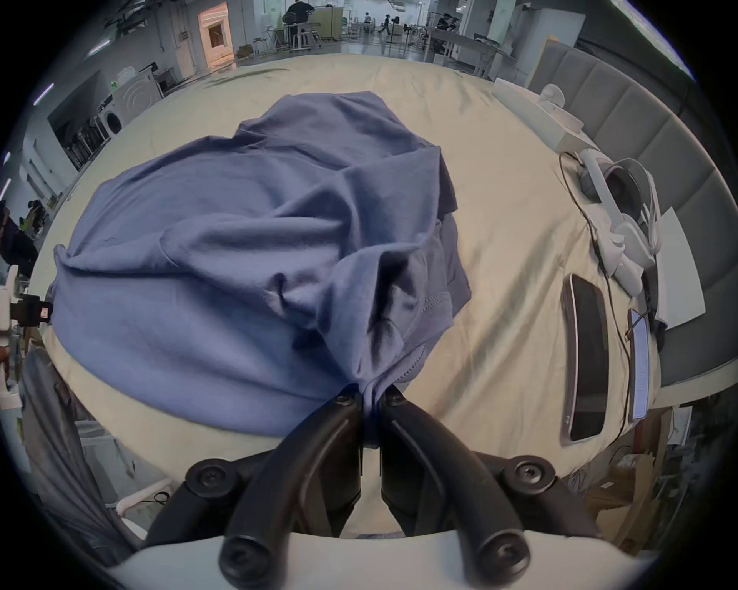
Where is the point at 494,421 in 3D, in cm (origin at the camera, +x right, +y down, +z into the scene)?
(8.2, 8.3, 11.3)

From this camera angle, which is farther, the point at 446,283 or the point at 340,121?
the point at 340,121

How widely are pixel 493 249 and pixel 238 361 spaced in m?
0.21

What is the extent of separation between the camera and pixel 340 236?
15.5 centimetres

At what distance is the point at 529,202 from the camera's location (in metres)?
0.20

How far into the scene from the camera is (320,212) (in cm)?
16.1

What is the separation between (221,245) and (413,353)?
0.503ft

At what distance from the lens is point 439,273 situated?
0.14m

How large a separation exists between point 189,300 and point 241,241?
0.195 ft

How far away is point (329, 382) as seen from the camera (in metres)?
0.12

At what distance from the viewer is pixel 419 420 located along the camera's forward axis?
0.231ft

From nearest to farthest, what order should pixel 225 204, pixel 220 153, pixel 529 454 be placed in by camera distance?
pixel 529 454 < pixel 225 204 < pixel 220 153

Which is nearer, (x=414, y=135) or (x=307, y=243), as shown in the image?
(x=307, y=243)

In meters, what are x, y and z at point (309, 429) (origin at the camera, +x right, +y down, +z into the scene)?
(-0.021, 0.047, 0.066)

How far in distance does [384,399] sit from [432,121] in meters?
0.34

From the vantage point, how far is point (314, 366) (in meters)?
0.12

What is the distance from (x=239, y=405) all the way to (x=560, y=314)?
10.29 inches

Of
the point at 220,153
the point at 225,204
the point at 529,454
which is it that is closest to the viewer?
the point at 529,454

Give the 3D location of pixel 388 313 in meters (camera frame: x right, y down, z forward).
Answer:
(0.011, 0.009, 0.114)

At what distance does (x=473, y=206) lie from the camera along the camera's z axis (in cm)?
17.9

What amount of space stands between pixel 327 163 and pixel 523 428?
0.29m

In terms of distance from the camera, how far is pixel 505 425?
112mm

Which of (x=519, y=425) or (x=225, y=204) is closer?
(x=519, y=425)
